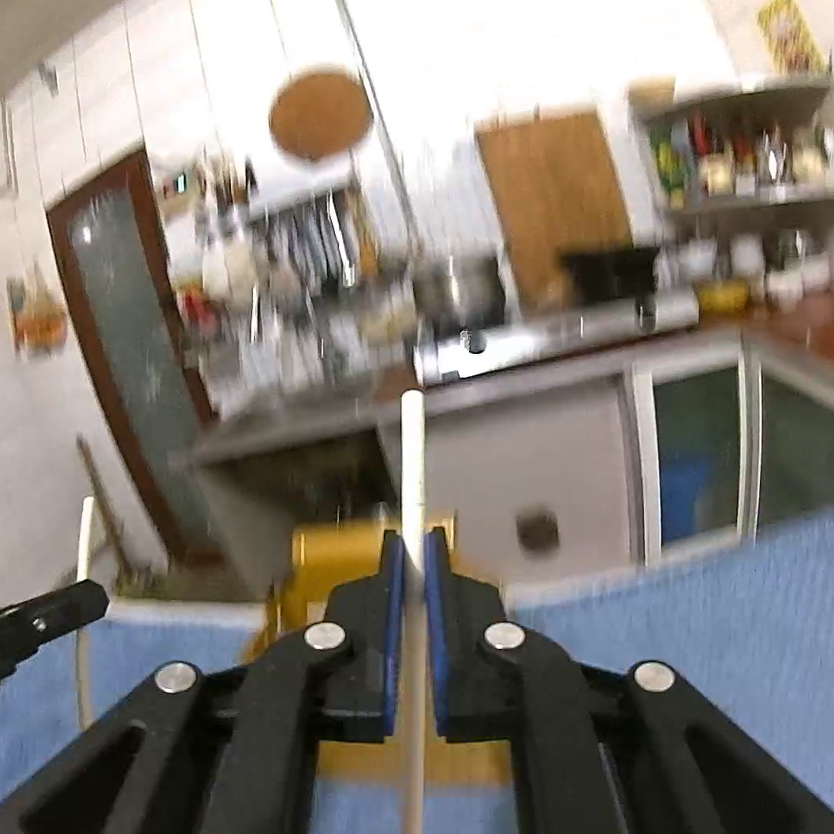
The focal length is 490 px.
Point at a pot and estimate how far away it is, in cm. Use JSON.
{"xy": [459, 294], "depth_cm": 118.3}
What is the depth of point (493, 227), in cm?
147.8
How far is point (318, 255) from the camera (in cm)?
150.5
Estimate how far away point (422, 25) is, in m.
1.267
